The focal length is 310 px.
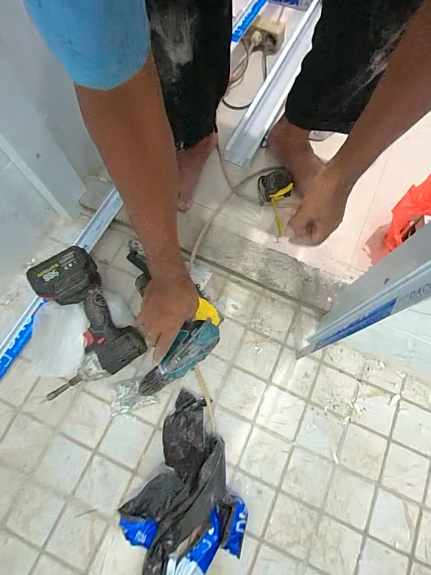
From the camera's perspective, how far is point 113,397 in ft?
1.930

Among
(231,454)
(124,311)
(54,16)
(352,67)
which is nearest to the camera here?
(54,16)

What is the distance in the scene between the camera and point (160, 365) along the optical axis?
54.7 centimetres

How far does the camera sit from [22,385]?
0.598 metres

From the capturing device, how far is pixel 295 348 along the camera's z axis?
64.1 centimetres

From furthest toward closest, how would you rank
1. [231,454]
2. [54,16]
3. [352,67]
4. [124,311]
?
[124,311]
[231,454]
[352,67]
[54,16]

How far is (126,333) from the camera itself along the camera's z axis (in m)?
0.577

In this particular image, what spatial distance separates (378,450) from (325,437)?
103 millimetres

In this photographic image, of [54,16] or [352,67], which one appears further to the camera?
[352,67]

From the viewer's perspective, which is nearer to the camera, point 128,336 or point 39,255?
point 128,336

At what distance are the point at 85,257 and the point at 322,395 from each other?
545mm

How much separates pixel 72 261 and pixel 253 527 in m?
0.584

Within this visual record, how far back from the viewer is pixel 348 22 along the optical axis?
479 mm

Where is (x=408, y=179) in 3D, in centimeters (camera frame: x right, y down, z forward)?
(52.4, -29.4, 82.9)

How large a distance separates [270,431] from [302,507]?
5.33 inches

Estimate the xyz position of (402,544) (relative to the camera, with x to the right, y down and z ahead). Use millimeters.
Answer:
(329, 453, 538)

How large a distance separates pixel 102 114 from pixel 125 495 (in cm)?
60.4

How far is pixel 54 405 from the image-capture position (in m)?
0.595

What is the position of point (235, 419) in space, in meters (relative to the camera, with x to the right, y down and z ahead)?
(0.039, 0.256, 0.591)

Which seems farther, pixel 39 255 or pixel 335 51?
pixel 39 255

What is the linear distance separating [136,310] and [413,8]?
648 mm

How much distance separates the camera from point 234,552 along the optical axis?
1.679 feet

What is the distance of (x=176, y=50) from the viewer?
1.522 feet
